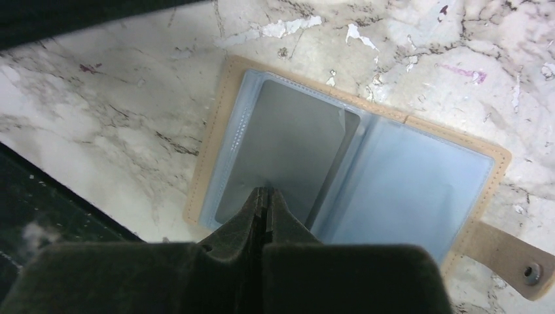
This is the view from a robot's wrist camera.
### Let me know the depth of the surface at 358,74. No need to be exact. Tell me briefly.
The surface at 358,74 sits 0.15m from the camera.

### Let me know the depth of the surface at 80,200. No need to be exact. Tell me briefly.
The surface at 80,200 sits 0.18m from the camera.

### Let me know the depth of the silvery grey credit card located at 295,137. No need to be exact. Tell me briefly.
The silvery grey credit card located at 295,137 sits 0.16m from the camera.

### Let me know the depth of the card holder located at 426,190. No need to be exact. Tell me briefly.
The card holder located at 426,190 sits 0.16m from the camera.

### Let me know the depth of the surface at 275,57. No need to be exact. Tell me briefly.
The surface at 275,57 sits 0.16m from the camera.

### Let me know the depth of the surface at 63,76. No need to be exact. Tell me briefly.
The surface at 63,76 sits 0.17m from the camera.

